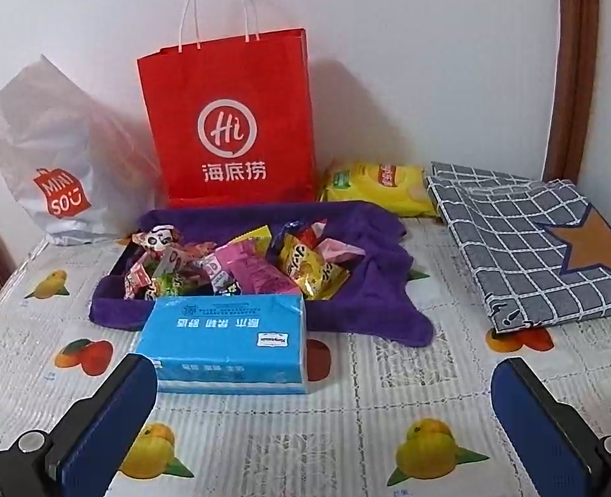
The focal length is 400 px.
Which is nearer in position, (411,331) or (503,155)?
(411,331)

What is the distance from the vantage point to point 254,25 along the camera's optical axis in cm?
54.0

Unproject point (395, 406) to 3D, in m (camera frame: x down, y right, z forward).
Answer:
(0.143, 0.080, 0.332)

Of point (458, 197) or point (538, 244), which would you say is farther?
point (458, 197)

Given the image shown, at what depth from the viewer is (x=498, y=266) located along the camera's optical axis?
16.86 inches

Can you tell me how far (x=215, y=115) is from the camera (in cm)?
50.6

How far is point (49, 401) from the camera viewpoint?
0.345 m

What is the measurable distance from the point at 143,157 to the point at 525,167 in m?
0.684

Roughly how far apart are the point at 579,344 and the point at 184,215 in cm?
56.0

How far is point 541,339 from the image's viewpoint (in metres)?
0.366

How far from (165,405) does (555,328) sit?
42.1 cm

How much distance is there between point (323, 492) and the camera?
0.267 meters

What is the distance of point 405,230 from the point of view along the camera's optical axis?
524 millimetres

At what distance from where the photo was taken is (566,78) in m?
0.528

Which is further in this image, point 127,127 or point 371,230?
point 127,127

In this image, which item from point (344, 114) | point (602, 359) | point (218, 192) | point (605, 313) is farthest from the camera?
point (344, 114)

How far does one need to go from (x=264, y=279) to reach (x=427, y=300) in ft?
0.610

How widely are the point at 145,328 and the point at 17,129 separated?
1.150 feet

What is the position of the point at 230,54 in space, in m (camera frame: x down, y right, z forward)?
(-0.244, -0.097, 0.454)

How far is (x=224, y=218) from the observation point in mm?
581

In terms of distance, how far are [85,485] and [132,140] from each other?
0.617 metres

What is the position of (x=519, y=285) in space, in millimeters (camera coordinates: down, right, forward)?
(43, 243, 405)

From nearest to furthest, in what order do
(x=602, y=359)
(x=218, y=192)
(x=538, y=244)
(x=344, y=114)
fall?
(x=602, y=359), (x=538, y=244), (x=218, y=192), (x=344, y=114)
